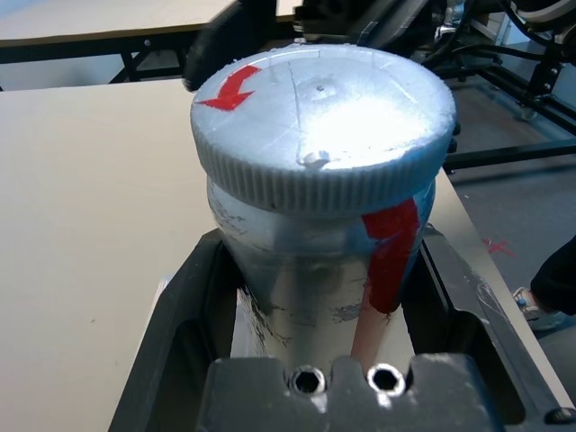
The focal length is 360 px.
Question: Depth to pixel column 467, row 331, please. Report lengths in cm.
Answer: 8.4 cm

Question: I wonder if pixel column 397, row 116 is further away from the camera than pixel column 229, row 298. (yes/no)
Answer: No

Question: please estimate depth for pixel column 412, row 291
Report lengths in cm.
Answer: 10.6 cm

